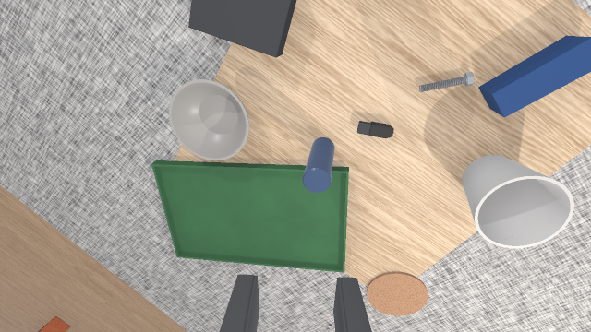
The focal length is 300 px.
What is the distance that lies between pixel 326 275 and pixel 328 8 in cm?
36.7

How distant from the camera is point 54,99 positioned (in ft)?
1.32

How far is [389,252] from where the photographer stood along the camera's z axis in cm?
42.4

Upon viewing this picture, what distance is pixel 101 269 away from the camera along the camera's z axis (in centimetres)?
174.2

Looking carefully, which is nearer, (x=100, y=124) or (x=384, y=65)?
(x=384, y=65)

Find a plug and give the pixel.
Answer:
(375, 129)

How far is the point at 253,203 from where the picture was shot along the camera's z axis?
0.42m

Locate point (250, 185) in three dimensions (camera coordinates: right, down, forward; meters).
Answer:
(-0.062, 0.027, 0.409)

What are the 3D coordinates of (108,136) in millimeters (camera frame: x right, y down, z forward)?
(-262, -41, 417)

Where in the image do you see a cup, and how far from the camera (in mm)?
[515,202], 336 mm

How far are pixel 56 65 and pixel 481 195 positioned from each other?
52.0 centimetres

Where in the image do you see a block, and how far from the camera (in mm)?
[538,75], 270 mm

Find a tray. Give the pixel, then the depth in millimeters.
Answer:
(254, 214), 429 millimeters

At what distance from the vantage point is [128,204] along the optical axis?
46.5 centimetres

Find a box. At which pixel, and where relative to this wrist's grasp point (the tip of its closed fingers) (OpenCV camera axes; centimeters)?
(246,22), offset (-4.9, -19.7, 16.4)

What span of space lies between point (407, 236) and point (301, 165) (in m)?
0.18

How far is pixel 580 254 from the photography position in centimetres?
37.7

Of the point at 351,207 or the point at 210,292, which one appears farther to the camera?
the point at 210,292

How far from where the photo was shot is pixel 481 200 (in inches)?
11.23

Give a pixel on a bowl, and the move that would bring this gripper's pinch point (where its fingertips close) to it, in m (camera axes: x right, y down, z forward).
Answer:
(209,119), offset (-0.110, -0.114, 0.246)

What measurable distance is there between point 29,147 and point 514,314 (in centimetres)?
76.3

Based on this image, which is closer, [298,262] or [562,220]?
[562,220]

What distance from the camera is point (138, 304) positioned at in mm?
1829
